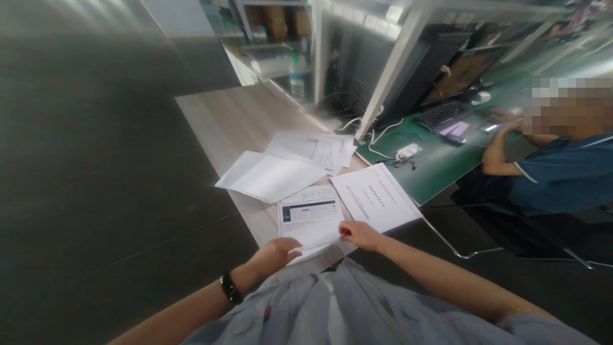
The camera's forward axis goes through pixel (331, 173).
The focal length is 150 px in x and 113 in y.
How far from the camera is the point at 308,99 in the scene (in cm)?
76.1

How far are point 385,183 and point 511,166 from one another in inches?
20.94

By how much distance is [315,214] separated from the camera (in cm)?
51.3

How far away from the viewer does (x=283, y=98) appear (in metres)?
0.79

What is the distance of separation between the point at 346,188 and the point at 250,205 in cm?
33.8

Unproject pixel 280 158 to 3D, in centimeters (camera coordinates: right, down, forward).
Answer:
(-20.7, -8.2, 61.3)

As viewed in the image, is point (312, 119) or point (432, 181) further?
point (312, 119)

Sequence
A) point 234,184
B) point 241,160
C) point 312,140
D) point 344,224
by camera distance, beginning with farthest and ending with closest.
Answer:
point 312,140, point 241,160, point 234,184, point 344,224

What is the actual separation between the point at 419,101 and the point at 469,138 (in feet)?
1.23

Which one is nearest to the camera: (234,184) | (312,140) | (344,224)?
(344,224)

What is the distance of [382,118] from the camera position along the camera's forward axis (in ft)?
2.04

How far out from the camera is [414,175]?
0.62 metres

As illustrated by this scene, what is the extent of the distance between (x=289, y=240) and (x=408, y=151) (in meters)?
0.63

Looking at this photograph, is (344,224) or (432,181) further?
(432,181)

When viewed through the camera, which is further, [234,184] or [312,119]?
[312,119]

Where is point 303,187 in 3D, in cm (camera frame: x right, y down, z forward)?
(-10.5, 6.7, 55.6)

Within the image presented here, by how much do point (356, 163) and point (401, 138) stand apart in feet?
0.99

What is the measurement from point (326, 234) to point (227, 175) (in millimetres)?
447

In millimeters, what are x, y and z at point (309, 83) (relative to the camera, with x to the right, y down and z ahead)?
(-108, -576, 728)

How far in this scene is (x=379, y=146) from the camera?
67.7 centimetres

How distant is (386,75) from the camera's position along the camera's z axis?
401 mm

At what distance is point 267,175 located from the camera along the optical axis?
0.57 m

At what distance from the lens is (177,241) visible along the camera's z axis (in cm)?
110.6
